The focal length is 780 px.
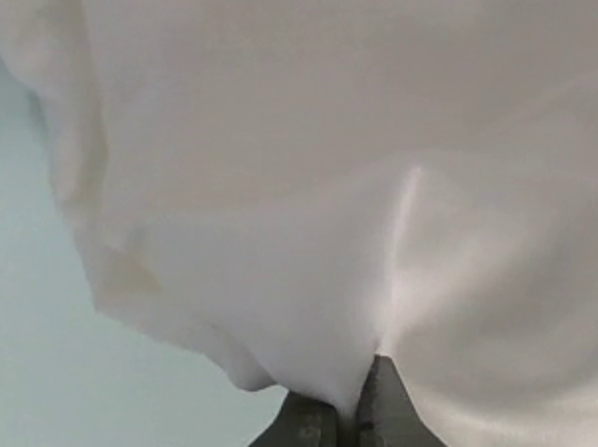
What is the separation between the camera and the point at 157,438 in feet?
0.96

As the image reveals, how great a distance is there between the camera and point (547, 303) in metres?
0.17

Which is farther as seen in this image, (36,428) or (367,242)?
(36,428)

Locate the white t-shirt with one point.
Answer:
[511,133]

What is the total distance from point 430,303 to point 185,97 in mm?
77

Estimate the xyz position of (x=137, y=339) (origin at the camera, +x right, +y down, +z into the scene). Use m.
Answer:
(-0.053, 0.038, 0.255)

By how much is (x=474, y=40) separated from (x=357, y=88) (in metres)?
0.04

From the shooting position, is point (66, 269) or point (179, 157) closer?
point (179, 157)

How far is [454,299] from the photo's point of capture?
152 mm

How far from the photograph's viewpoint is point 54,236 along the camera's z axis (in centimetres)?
21.6

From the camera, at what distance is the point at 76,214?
199 mm

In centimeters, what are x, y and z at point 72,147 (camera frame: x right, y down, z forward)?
(-5.4, -1.8, 19.0)

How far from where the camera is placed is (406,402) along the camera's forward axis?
111mm

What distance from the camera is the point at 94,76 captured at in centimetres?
18.3

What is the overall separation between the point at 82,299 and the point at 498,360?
128 millimetres

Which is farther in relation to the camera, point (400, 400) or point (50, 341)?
point (50, 341)

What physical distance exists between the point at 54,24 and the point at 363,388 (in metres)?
0.11

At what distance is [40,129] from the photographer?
0.638 ft
